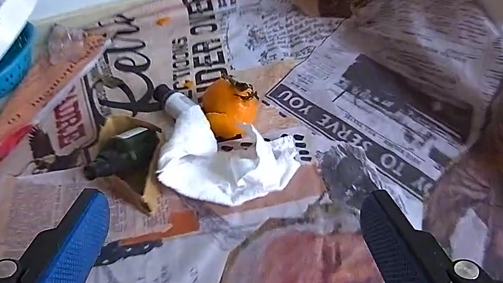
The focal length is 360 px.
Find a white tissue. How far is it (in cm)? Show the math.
Location: (195, 167)
Edges: (166, 142), (288, 183)
Size in pixels = √((288 - 166)² + (183 - 142)²) = 129 px
True size ≈ 11.3 cm
Depth = focal length · true size / size in pixels = 360 · 11.3 / 129 = 31.5 cm
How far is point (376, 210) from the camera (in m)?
0.096
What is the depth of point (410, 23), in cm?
37.7
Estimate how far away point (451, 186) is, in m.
0.280
